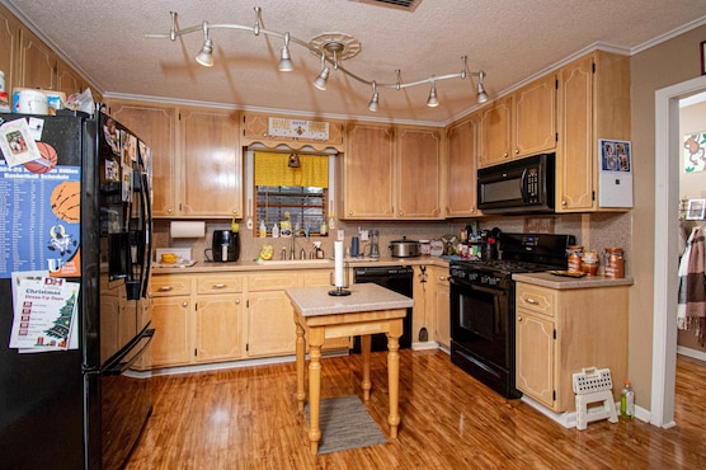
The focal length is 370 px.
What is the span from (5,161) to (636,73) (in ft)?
11.7

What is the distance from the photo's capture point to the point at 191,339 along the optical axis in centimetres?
327

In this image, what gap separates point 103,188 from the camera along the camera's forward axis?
5.60 ft

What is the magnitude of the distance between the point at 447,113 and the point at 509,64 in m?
1.25

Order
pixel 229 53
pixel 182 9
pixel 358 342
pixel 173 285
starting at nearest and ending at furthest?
pixel 182 9 → pixel 229 53 → pixel 173 285 → pixel 358 342

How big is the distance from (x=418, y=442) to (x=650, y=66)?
9.17 ft

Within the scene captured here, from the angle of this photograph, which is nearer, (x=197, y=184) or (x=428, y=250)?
(x=197, y=184)

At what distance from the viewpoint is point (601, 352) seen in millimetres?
2507

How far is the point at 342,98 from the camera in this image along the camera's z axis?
11.2 ft

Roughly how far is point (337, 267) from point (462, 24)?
5.30ft

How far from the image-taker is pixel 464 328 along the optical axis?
331cm

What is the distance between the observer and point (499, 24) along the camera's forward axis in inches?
85.8

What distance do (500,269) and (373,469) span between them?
1.65 meters

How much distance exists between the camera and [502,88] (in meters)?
3.18

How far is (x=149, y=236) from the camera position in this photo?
233 centimetres

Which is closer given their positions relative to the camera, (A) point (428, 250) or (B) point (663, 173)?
(B) point (663, 173)

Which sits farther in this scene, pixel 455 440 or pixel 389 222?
pixel 389 222

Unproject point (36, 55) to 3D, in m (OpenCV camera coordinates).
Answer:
(-1.91, -1.08, 2.25)

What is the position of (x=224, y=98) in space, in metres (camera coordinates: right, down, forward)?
(-1.18, -1.25, 3.42)

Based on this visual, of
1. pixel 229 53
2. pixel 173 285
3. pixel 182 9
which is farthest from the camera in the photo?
pixel 173 285

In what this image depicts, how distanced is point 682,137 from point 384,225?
3.24 m

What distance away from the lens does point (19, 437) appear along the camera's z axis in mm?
1606

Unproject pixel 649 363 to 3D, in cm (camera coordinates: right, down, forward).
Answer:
(192, 83, 243)
